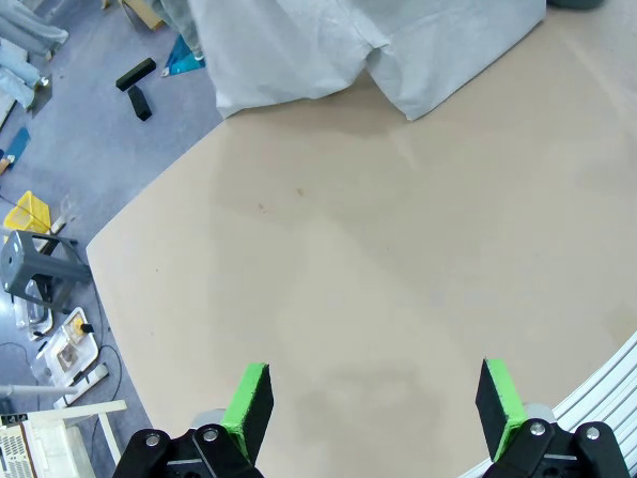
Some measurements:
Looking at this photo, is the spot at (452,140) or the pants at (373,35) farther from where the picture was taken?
the spot at (452,140)
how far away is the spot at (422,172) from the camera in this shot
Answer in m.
0.465m
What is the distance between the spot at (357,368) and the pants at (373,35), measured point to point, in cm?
37.4cm
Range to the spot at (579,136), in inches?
16.1in
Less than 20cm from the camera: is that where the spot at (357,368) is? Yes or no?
no
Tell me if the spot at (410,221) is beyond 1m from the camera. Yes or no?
no
